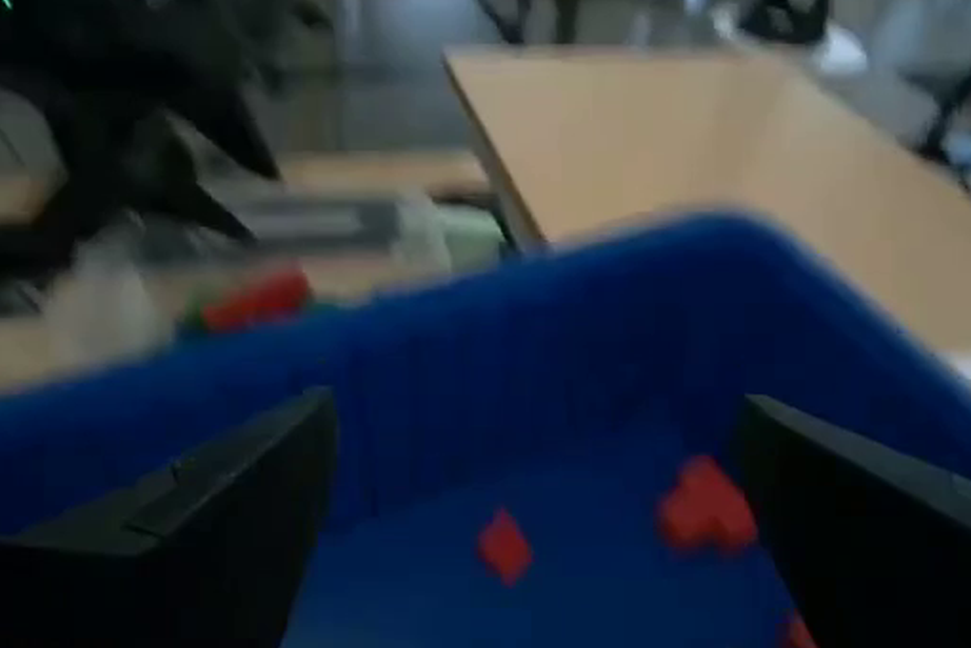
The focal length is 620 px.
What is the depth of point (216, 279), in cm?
62.0
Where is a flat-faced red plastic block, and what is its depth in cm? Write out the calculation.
Position in the image: (505, 551)
Edge pixels: (486, 528), (526, 569)
Span in pixels = sqrt((526 - 486)^2 + (569 - 528)^2) = 57 px
True span ≈ 4.0 cm
Distance = focal length * true span / span in pixels = 620 * 4.0 / 57 = 43.5 cm
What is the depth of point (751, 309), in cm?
39.7
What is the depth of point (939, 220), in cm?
88.9
